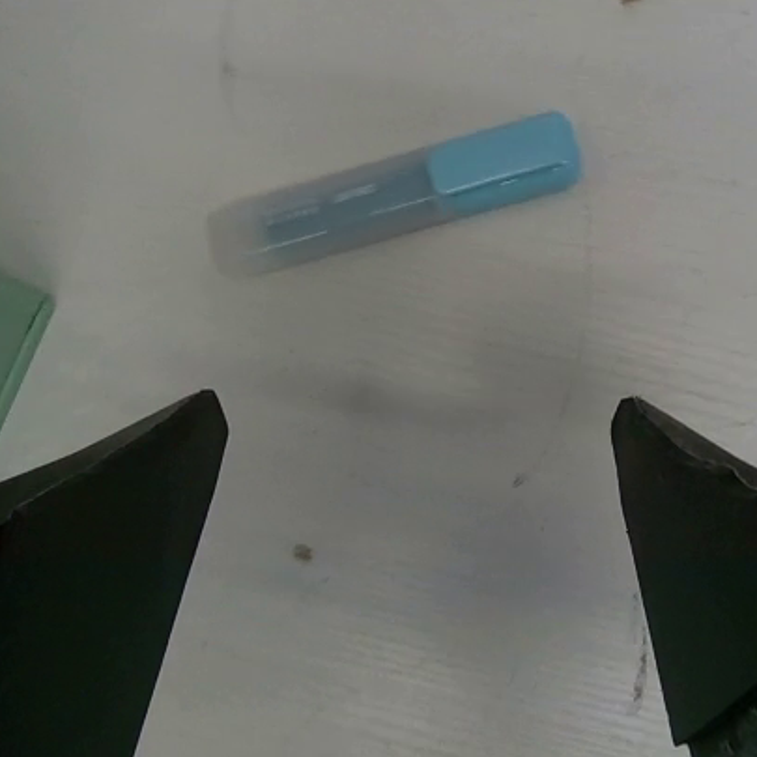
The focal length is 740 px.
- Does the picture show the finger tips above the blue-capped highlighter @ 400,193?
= Nope.
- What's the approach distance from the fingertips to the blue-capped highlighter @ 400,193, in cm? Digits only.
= 9.7
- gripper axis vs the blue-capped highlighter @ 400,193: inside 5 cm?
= Yep.
